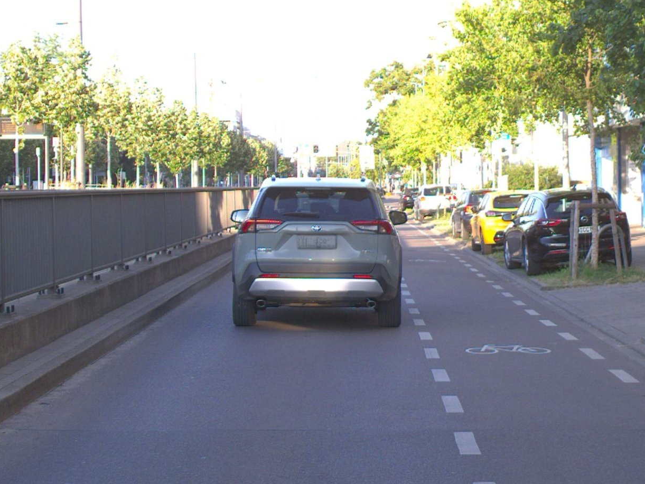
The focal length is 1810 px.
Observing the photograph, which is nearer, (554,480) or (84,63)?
(554,480)

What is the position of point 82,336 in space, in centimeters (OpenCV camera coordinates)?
(-223, 88, 1689)

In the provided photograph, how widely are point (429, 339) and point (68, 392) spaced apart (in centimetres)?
604

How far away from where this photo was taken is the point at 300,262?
18.8 m

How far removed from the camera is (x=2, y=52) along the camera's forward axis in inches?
1704

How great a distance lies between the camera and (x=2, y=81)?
141 ft

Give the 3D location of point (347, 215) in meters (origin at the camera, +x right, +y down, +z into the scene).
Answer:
(0.28, -0.30, 20.33)

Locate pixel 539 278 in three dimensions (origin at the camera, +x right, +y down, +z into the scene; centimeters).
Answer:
(376, 62, 3133)

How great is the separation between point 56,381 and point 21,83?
40.2 m

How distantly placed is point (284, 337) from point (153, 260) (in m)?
5.33

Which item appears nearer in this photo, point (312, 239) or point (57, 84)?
point (312, 239)

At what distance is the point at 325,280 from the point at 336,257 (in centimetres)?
27

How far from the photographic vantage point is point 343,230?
61.7 ft

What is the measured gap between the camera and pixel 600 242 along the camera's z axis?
1129 inches

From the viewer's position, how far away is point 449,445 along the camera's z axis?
36.5 feet

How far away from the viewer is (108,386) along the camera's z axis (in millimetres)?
14425

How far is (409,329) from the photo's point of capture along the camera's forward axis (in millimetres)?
19452

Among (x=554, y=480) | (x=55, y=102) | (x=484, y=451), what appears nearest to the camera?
(x=554, y=480)

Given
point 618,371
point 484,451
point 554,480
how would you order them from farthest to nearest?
1. point 618,371
2. point 484,451
3. point 554,480

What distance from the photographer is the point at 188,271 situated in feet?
87.1

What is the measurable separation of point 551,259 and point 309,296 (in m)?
13.8

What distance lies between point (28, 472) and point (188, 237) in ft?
59.5

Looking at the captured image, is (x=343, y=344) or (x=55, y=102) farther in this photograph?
(x=55, y=102)
